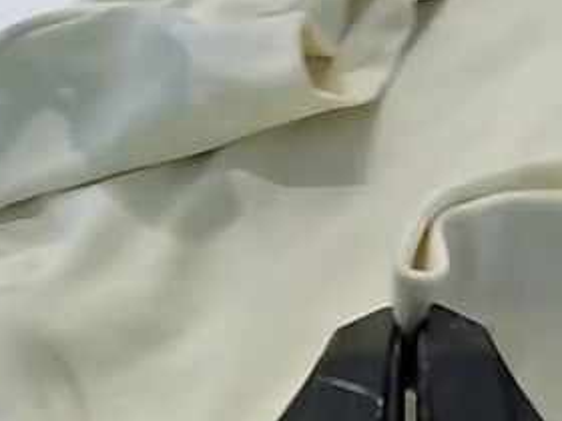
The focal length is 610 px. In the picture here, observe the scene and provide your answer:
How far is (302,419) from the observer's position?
67 millimetres

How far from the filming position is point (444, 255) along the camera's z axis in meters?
0.10

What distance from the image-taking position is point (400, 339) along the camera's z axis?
8.3cm

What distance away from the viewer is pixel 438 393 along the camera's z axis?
6.6 cm

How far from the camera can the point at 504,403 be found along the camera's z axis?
6.3 cm

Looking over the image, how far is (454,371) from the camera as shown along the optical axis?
0.227 feet

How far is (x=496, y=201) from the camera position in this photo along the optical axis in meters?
0.10
